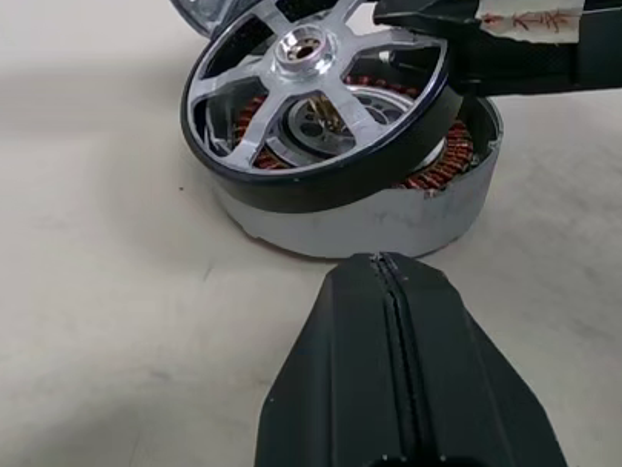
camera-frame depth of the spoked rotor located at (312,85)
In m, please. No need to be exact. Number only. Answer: 0.17
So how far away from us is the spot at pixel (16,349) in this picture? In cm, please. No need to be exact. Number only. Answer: 15
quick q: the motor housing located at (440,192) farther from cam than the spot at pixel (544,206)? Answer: No.
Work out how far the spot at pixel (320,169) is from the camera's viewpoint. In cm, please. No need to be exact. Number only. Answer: 15
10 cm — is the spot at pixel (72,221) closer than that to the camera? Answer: No.
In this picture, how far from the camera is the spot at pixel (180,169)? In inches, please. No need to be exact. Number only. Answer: 8
